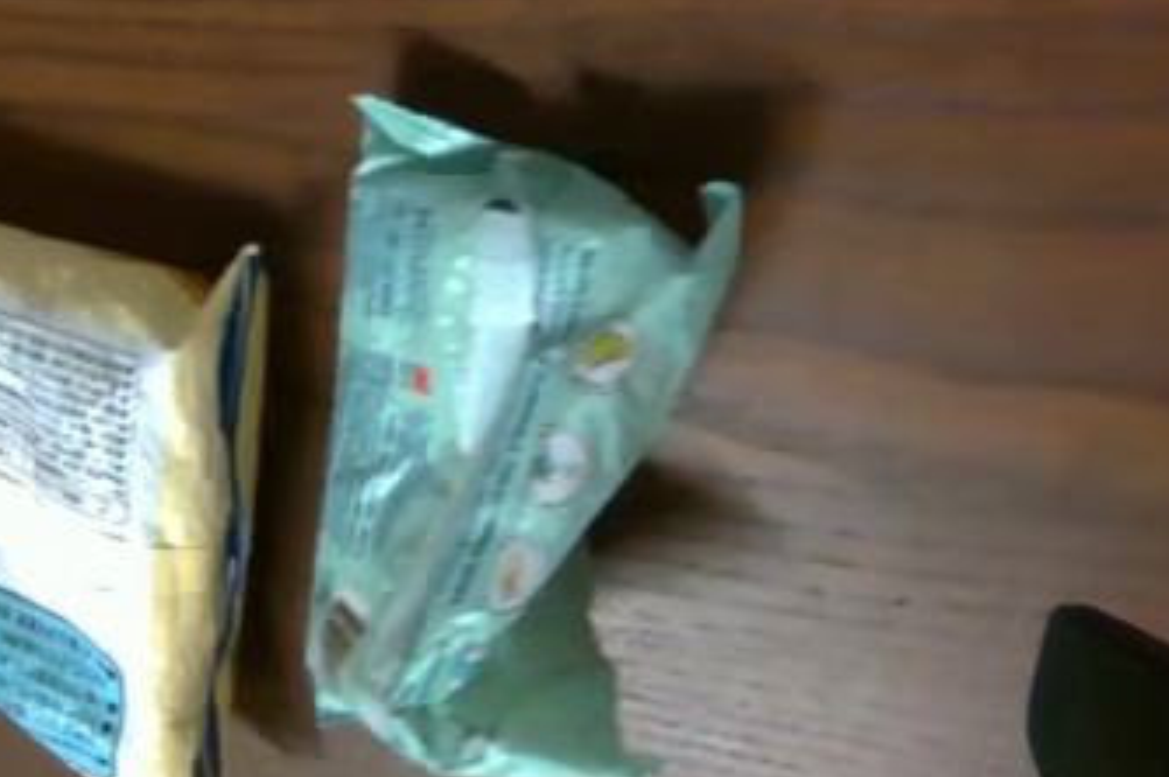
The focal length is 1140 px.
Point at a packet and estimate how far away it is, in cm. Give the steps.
Position in the image: (533, 302)
Endpoints: (449, 775), (551, 157)
Apparent span = √((551 − 449)² + (775 − 157)²) = 626 px
True span ≈ 9.9 cm
Distance = focal length × true span / apparent span = 1140 × 9.9 / 626 = 18.0 cm
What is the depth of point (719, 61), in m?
0.19
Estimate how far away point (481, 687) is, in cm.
18.1
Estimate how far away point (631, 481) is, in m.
0.21
